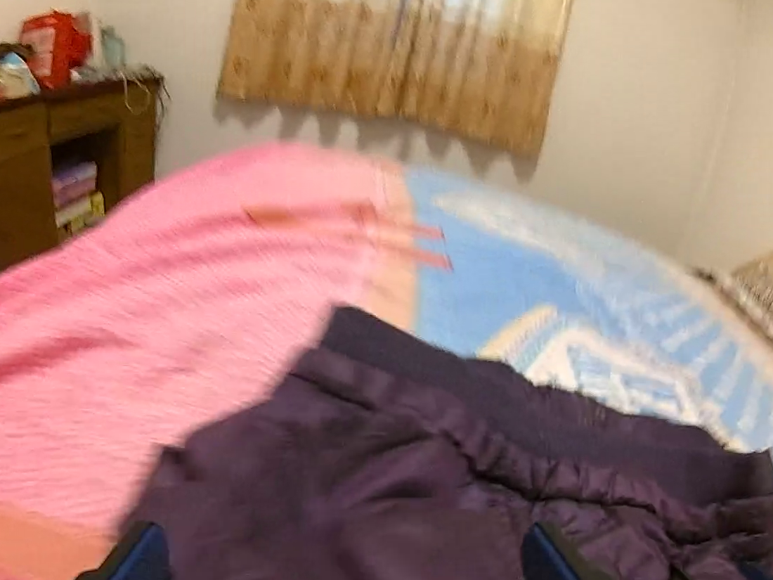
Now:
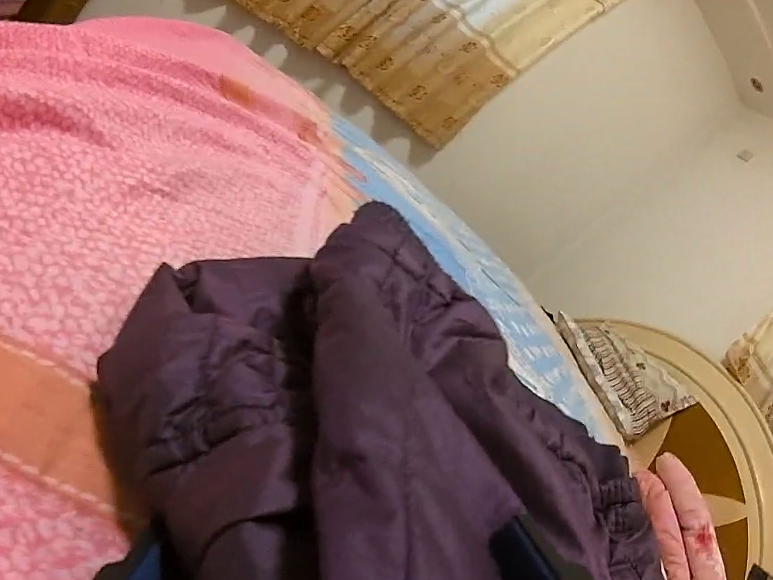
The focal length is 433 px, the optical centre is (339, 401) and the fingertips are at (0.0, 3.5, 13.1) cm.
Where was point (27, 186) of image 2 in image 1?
[67, 409]
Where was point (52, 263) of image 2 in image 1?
[89, 463]
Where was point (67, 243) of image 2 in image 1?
[100, 444]
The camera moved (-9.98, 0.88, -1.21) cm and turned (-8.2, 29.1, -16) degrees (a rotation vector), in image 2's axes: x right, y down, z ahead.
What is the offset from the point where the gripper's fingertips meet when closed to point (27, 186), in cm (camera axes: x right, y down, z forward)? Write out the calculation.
Same point in image 1: (67, 409)
Lens distortion: noticeable, but triangulation still works here
Without the rotation = (67, 409) rotated by (8.2, -29.1, 16) degrees = (-436, 144)
Disparity in x = -436 - 27 = -463 px
Pixels from centre = -436 - 339 = -775 px
Depth = (focal length · move right - pixels from centre · move ahead) / disparity = (433 · (-9.98) - (-775) · (-1.21)) / (-463) = (-4321.34 - 937.75) / (-463) = -5259.09 / (-463) = 11.4 cm
Right of the camera ≈ -11.5 cm
Down from the camera ≈ -8.0 cm
Offset = (right, down, depth) - fingertips = (-11.5, -8.0, 11.4) - (0.0, 3.5, 13.1) = (-11.5, -11.5, -1.7) cm
Would closing now pinch that exact spot? no
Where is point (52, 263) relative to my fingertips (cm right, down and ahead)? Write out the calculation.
Same point in image 1: (89, 463)
Lens distortion: noticeable, but triangulation still works here
Without the rotation = (89, 463) rotated by (8.2, -29.1, 16) degrees = (-387, 254)
Disparity in x = -387 - 52 = -439 px
Pixels from centre = -387 - 339 = -726 px
Depth = (focal length · move right - pixels from centre · move ahead) / disparity = (433 · (-9.98) - (-726) · (-1.21)) / (-439) = (-4321.34 - 878.46) / (-439) = -5199.8 / (-439) = 11.8 cm
Right of the camera ≈ -9.8 cm
Down from the camera ≈ -4.7 cm
Offset = (right, down, depth) - fingertips = (-9.8, -4.7, 11.8) - (0.0, 3.5, 13.1) = (-9.8, -8.2, -1.3) cm
Would closing now pinch that exact spot? no
